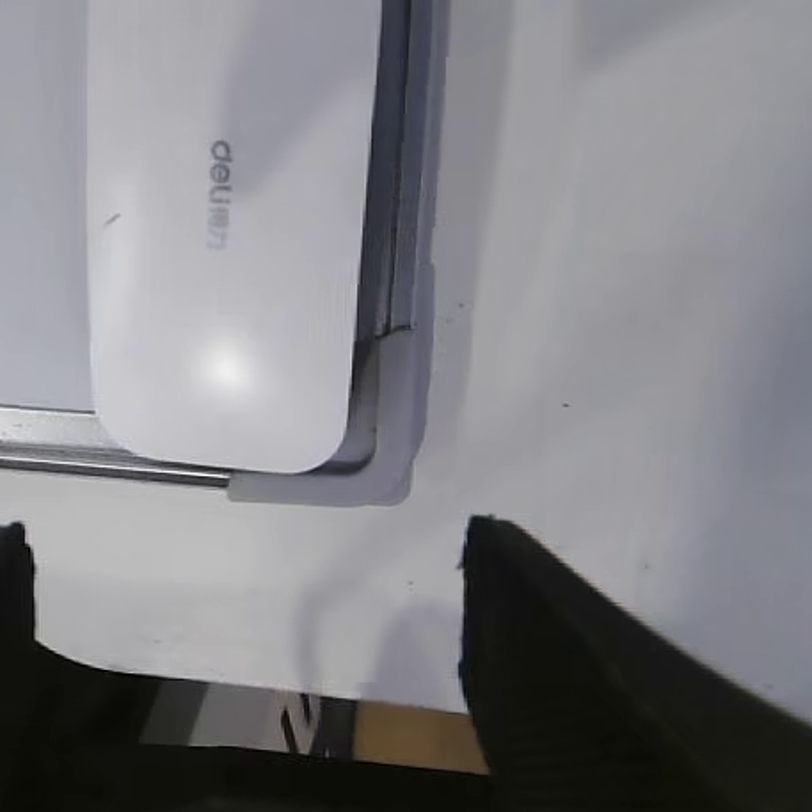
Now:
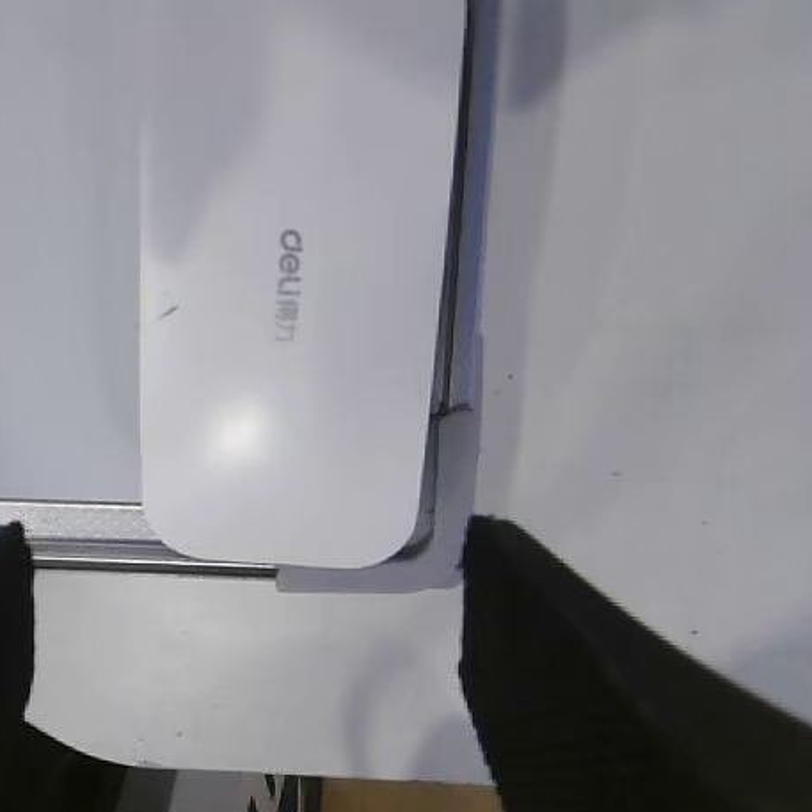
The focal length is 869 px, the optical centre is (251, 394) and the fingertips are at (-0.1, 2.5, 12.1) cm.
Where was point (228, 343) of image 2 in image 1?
[164, 251]
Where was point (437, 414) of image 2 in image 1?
[380, 335]
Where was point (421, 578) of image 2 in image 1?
[363, 493]
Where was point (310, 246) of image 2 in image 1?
[238, 156]
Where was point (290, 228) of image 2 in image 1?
[220, 139]
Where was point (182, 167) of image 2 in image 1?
[120, 82]
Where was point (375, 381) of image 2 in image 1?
[302, 287]
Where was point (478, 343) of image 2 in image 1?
[428, 271]
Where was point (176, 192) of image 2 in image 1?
[116, 105]
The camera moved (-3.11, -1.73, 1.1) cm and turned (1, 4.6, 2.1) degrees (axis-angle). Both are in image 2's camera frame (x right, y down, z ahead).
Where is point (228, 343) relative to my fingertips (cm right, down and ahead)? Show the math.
Match in image 1: (164, 251)
Lens distortion: small
Without the rotation = (164, 251) rotated by (-1, -4.6, -2.1) degrees = (88, 270)
Parallax in x = 88 − 228 = -140 px
Pixels from centre = 88 − 251 = -163 px
Depth = (focal length × move right − pixels from centre × move ahead) ÷ parallax = (869 × (-3.11) − (-163) × 1.1) ÷ (-140) = (-2702.59 − (-179.3)) ÷ (-140) = -2523.29 ÷ (-140) = 18.0 cm
Right of the camera = (x − centre x) × depth ÷ focal length = (228 − 251) × 18.0 ÷ 869 = -0.5 cm
Down from the camera = (y − centre y) × depth ÷ focal length = (343 − 394) × 18.0 ÷ 869 = -1.1 cm
Offset = (right, down, depth) − fingertips = (-0.5, -1.1, 18.0) − (-0.1, 2.5, 12.1) = (-0.4, -3.6, 5.9) cm
Would closing now pinch that exact spot? no
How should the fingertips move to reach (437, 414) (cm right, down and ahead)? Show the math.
Match in image 1: (380, 335)
Lens distortion: small
Without the rotation = (380, 335) rotated by (-1, -4.6, -2.1) degrees = (307, 347)
Parallax in x = 307 − 437 = -130 px
Pixels from centre = 307 − 251 = 56 px
Depth = (focal length × move right − pixels from centre × move ahead) ÷ parallax = (869 × (-3.11) − 56 × 1.1) ÷ (-130) = (-2702.59 − 61.6) ÷ (-130) = -2764.19 ÷ (-130) = 21.3 cm
Right of the camera = (x − centre x) × depth ÷ focal length = (437 − 251) × 21.3 ÷ 869 = 4.6 cm
Down from the camera = (y − centre y) × depth ÷ focal length = (414 − 394) × 21.3 ÷ 869 = 0.5 cm
Offset = (right, down, depth) − fingertips = (4.6, 0.5, 21.3) − (-0.1, 2.5, 12.1) = (4.7, -2.0, 9.2) cm
Would closing now pinch that exact spot? no
